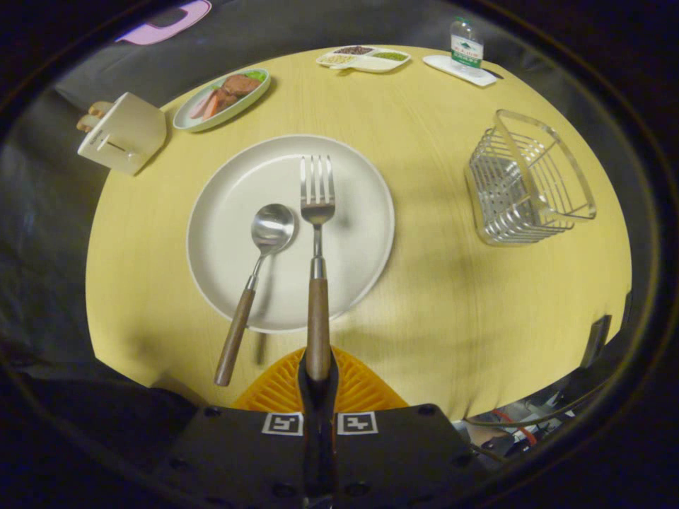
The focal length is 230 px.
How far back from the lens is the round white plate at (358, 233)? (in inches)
Approx. 8.2 inches
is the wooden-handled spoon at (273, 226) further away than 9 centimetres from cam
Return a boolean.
True
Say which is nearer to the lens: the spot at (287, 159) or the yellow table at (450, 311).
The yellow table at (450, 311)
